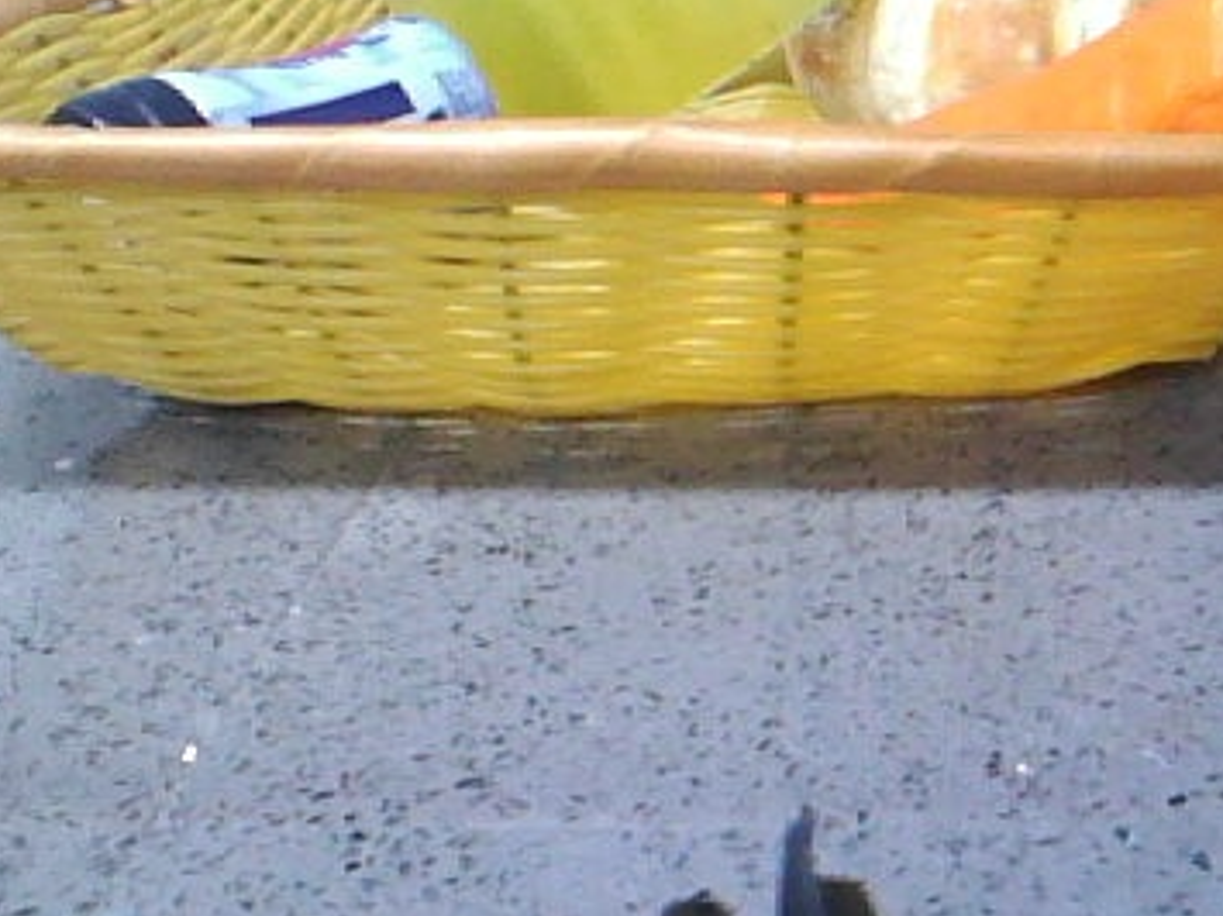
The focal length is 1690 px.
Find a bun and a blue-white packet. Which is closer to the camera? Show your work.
Bun: pixel (973, 12), depth ≈ 37.0 cm
Blue-white packet: pixel (280, 94), depth ≈ 32.3 cm
Depths: 32.3 < 37.0
Closer to the camera: blue-white packet
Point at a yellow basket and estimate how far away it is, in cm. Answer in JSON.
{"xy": [680, 287], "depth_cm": 27.5}
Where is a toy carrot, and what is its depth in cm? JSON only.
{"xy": [1166, 67], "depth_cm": 26.3}
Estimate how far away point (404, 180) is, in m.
0.257
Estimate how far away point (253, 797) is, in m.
0.233
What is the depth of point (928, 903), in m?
0.206
